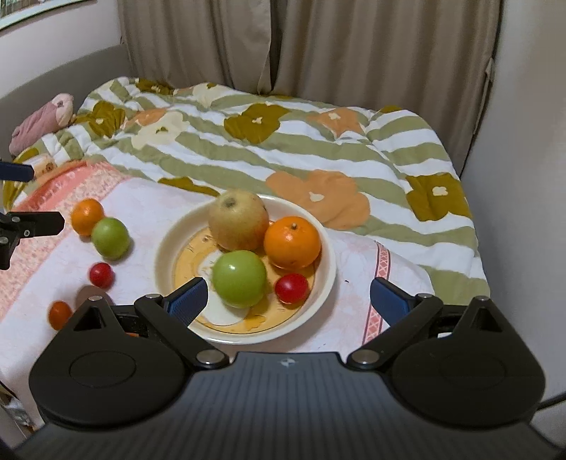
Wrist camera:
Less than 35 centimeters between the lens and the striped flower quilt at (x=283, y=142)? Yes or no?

no

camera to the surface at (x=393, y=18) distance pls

85.7 centimeters

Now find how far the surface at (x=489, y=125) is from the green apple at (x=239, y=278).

121.6 centimeters

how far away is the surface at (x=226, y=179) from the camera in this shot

71.9 centimeters

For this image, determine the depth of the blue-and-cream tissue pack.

not in frame

